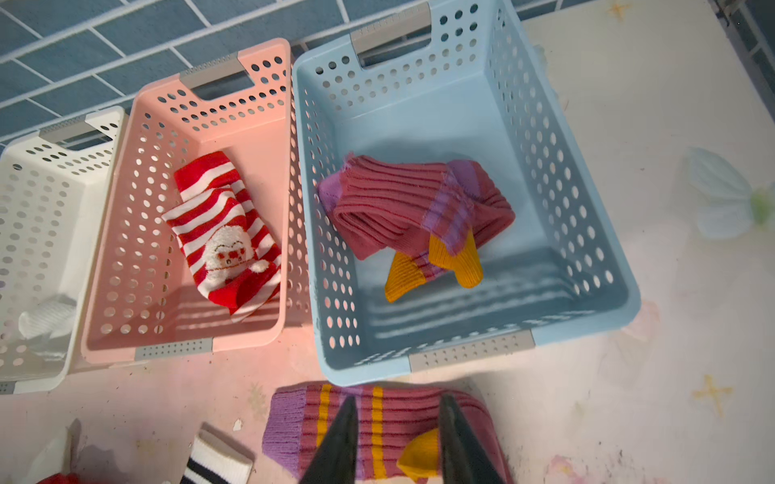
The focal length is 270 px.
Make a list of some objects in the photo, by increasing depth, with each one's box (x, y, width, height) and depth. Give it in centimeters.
striped knitted sock: [262, 382, 251, 102]; 26.1 cm
red white striped sock: [162, 152, 119, 170]; 27.7 cm
black and white sock: [181, 430, 72, 54]; 28.0 cm
pink plastic basket: [82, 39, 227, 324]; 30.4 cm
blue plastic basket: [293, 0, 347, 385]; 32.3 cm

